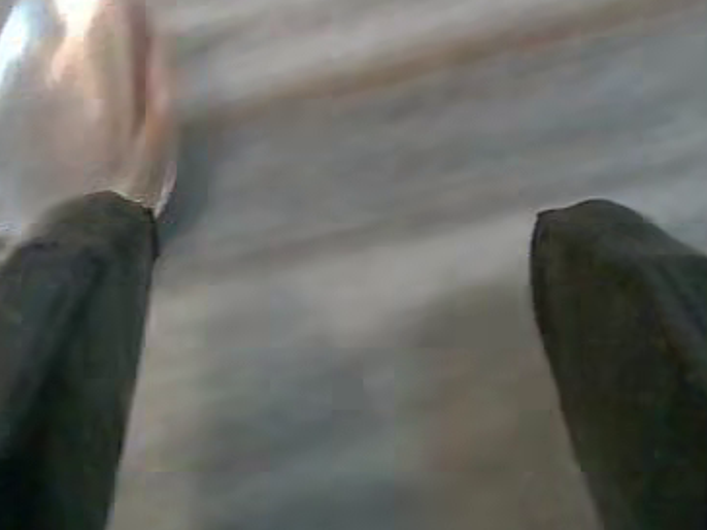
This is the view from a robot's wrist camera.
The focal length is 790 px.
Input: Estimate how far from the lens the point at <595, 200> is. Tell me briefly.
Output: Looks like 0.109m.
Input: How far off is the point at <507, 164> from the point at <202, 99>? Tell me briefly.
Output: I get 0.053m.
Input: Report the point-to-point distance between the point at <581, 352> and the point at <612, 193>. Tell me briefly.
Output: About 0.036m, straight-line.
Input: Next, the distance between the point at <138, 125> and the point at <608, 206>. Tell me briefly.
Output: Somewhere around 0.078m.
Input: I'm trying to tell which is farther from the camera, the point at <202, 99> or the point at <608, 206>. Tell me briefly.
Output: It's the point at <202, 99>.
